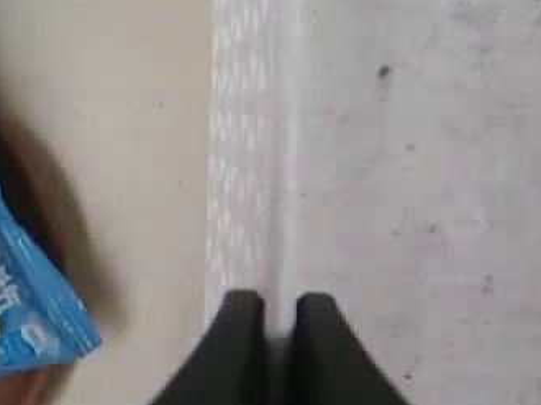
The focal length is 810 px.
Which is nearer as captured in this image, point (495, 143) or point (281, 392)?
point (281, 392)

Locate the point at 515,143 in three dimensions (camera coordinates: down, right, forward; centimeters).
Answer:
(-1.7, 7.0, 23.3)

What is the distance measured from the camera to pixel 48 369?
24.5 cm

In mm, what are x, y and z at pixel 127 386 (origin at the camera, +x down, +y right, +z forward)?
(60, -47, 268)

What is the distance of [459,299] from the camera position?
0.763ft

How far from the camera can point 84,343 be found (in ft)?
0.775

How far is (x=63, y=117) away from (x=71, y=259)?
0.047 metres

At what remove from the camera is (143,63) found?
26.6 centimetres

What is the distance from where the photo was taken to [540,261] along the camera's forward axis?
0.239m

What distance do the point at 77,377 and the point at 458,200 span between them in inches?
5.31

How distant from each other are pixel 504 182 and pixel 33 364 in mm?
145

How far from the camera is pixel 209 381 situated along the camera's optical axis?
9.0cm

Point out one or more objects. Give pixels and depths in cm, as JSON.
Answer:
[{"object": "basket", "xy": [471, 115], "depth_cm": 22.8}]

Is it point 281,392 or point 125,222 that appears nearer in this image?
point 281,392

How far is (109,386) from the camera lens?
0.268 metres

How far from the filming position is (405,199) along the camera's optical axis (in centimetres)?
22.5

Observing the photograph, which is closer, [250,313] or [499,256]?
[250,313]

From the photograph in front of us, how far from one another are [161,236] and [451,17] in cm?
11.5
